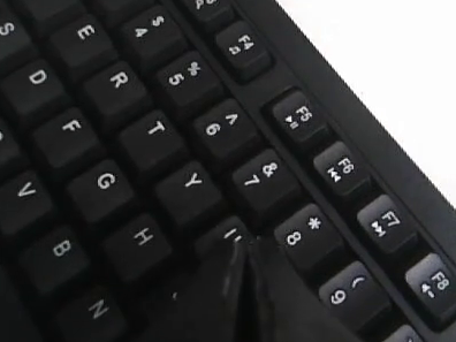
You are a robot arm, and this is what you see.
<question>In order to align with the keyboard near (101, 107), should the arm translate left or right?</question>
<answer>Left</answer>
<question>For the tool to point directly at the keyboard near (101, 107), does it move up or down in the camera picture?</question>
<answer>Up</answer>
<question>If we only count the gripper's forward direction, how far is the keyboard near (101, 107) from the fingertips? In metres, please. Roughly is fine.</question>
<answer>0.05 m</answer>
